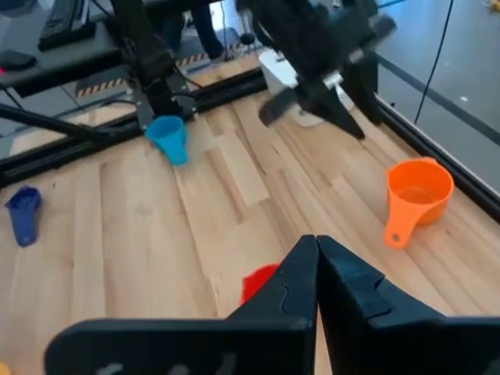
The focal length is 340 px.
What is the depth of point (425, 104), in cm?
199.9
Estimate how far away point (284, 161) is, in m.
0.60
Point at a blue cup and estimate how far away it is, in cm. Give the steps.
Location: (166, 130)
Opposite edges: (160, 150), (184, 128)
Size in the image = sqrt((184 - 160)^2 + (150 - 128)^2) = 33 px
True size ≈ 6.2 cm
Distance = focal length * true size / size in the image = 340 * 6.2 / 33 = 63.9 cm
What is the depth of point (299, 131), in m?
0.65
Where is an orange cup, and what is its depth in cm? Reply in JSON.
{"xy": [420, 182], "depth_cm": 48.7}
